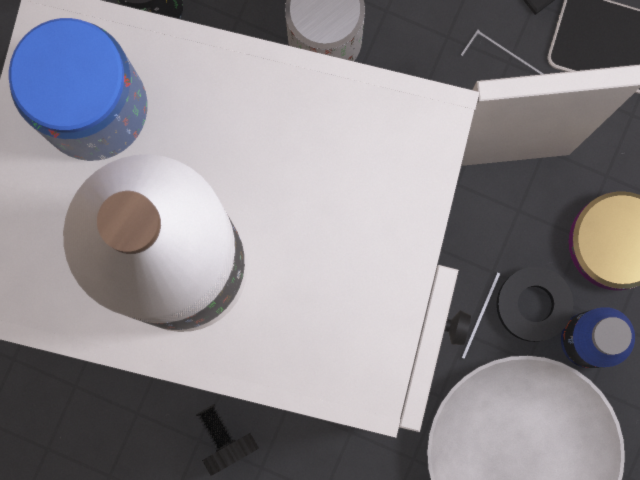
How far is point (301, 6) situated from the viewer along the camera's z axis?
136.1 cm

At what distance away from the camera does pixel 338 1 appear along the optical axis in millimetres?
1361

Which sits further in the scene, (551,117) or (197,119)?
(551,117)

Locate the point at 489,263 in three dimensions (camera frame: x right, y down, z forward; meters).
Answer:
(0.150, 0.021, 1.464)

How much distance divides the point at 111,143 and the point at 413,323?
0.235m

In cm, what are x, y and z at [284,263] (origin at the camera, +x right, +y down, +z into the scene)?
(-2.4, 1.6, 111.7)

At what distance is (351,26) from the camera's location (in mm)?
1360

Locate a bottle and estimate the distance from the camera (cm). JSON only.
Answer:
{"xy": [598, 338], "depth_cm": 133.5}

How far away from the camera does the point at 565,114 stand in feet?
4.025

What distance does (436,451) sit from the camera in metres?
1.421

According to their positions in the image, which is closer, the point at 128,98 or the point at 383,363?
the point at 128,98

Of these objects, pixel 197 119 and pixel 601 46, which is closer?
pixel 197 119

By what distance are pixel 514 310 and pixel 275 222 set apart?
0.386 meters

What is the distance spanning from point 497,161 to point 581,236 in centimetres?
10.2

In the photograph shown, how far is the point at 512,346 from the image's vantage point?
1.458 m

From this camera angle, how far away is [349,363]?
1.110 m

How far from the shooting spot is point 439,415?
4.644 ft
